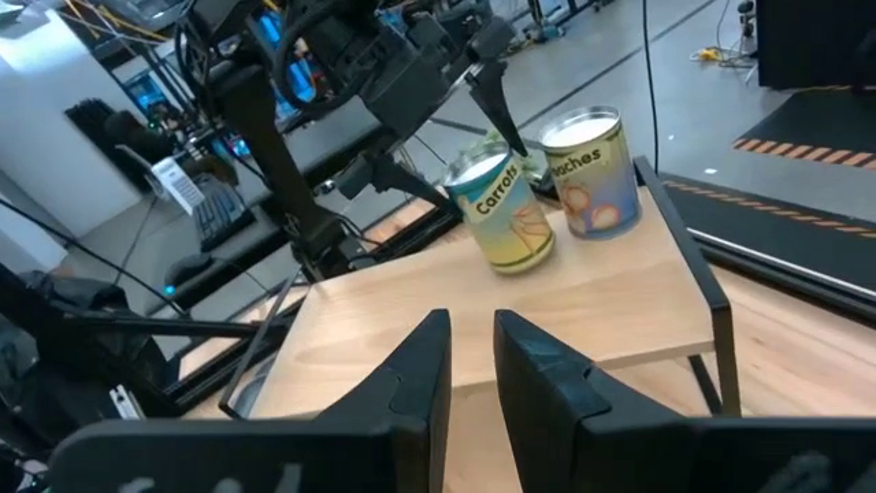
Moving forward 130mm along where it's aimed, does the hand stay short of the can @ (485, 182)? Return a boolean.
true
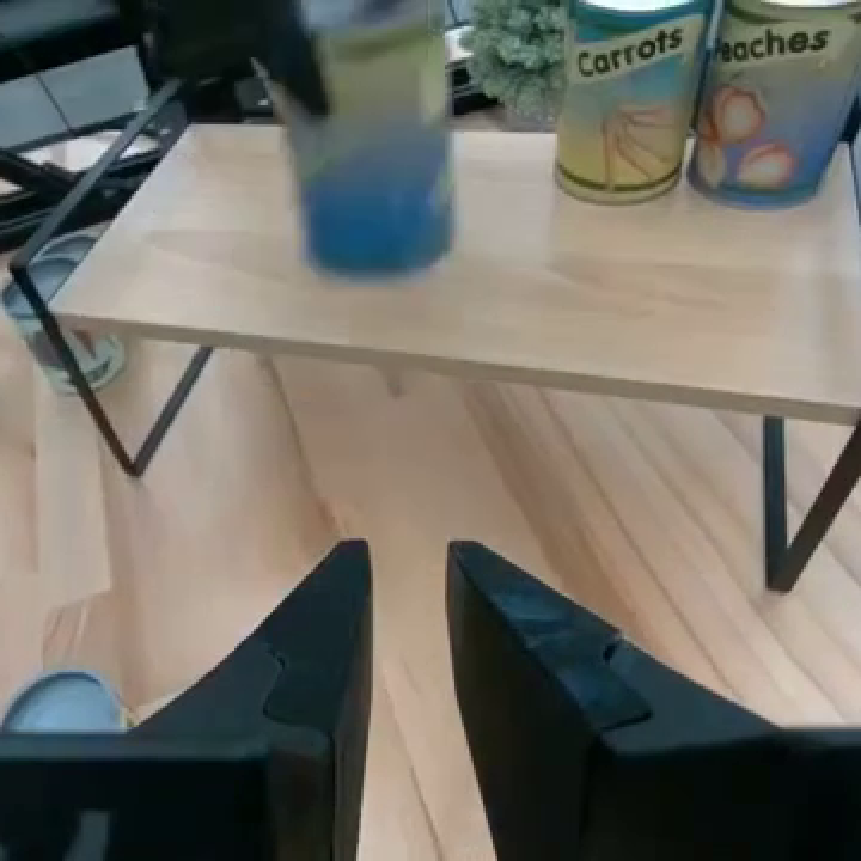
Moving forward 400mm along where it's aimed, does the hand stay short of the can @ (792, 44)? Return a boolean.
false
